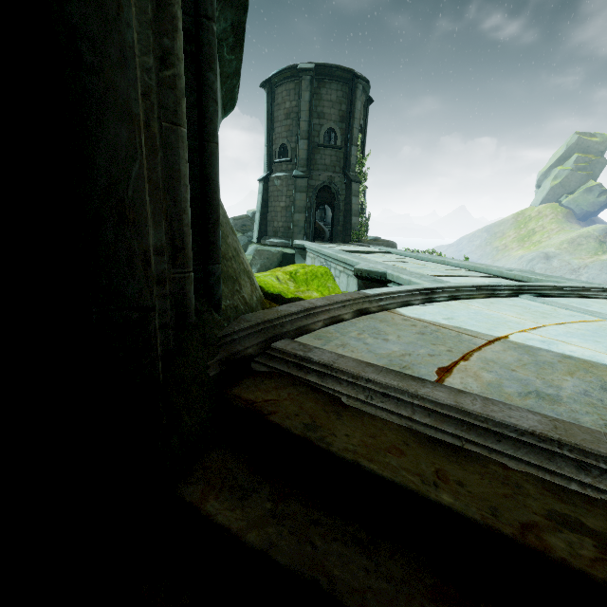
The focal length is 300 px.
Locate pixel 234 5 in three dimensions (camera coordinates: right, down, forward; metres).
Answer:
(-0.65, -2.84, 2.89)

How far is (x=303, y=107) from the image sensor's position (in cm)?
1744

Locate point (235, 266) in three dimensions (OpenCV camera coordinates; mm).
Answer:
(-698, -386, 3125)

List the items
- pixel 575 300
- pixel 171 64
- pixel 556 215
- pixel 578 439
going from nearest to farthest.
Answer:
pixel 578 439 < pixel 171 64 < pixel 575 300 < pixel 556 215

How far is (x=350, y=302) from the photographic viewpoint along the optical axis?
372 cm

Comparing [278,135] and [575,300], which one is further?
[278,135]

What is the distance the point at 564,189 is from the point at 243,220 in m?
66.2

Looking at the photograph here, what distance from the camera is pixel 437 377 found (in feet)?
7.23

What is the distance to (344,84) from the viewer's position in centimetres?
1784

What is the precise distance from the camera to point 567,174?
190 ft

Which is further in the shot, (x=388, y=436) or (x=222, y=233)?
(x=222, y=233)

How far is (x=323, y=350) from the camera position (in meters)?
2.49

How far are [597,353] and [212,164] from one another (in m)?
3.72

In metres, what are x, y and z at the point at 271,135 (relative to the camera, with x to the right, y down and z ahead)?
(-2.04, -10.81, 19.48)

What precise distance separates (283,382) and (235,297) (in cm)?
101

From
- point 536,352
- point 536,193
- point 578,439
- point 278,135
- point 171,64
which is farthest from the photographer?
point 536,193

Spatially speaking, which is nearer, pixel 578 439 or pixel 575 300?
pixel 578 439

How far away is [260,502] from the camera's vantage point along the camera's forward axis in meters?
1.46

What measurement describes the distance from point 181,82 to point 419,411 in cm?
239

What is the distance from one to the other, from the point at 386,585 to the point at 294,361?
4.68 ft

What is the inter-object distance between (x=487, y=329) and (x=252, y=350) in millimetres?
2616

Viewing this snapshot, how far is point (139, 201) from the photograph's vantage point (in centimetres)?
143

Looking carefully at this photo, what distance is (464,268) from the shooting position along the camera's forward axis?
9.29 m
